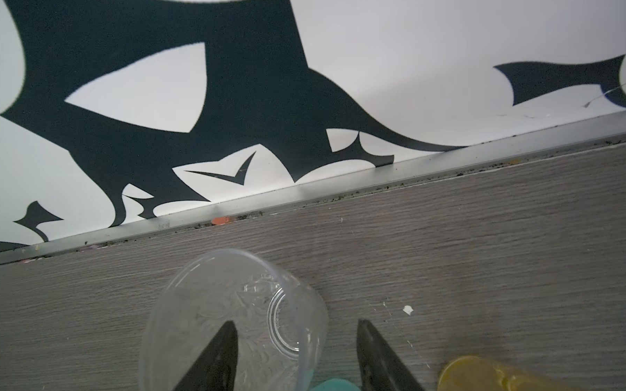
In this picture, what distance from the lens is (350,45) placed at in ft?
0.510

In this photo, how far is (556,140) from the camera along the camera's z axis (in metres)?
0.246

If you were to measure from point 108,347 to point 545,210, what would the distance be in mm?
479

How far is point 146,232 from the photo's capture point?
1.087 ft

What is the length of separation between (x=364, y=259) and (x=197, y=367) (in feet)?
0.619

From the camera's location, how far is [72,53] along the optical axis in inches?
5.30

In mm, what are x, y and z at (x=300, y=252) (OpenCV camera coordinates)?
(-15, 58, 251)

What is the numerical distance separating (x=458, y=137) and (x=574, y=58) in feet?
0.287

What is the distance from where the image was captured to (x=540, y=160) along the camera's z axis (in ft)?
0.759

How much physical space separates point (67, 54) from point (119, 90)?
2.9 centimetres

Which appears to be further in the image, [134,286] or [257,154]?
[134,286]

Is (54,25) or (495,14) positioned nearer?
(54,25)

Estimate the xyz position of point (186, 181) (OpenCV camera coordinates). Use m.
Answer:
(-0.151, -0.016, 0.268)

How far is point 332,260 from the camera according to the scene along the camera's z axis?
0.240m

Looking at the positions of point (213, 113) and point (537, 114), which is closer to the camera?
point (213, 113)

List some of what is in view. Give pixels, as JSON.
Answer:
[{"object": "clear glass", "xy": [213, 312]}]

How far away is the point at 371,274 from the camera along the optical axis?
0.228 metres

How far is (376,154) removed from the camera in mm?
262
